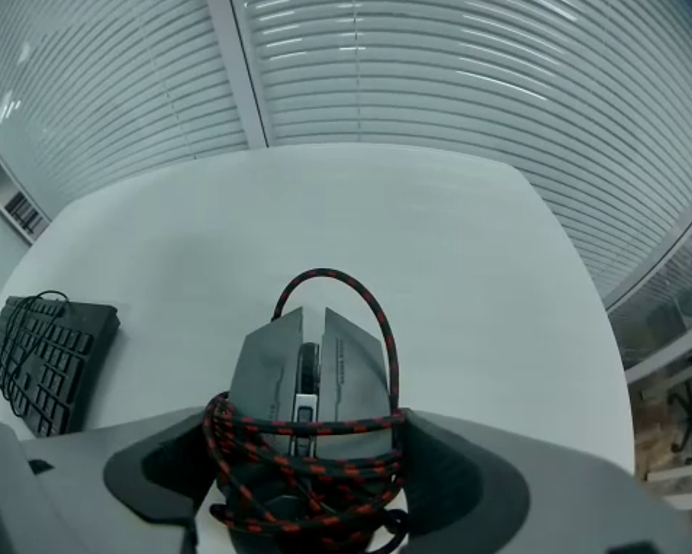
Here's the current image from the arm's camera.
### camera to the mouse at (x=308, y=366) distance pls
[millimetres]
101

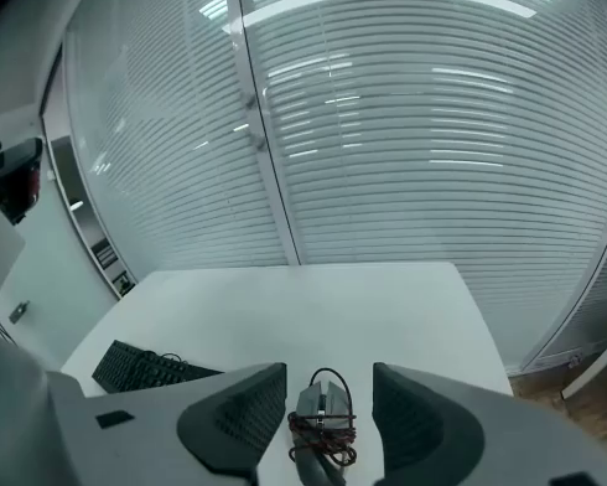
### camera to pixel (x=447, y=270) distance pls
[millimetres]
355

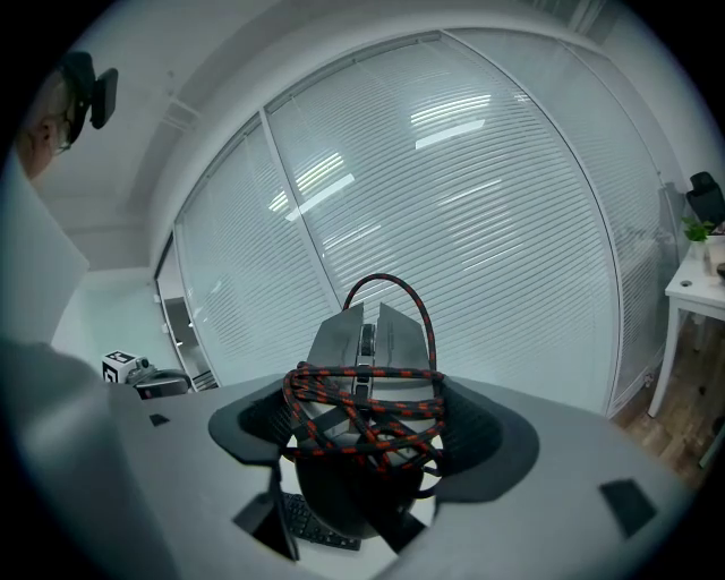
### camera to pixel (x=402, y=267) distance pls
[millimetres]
540

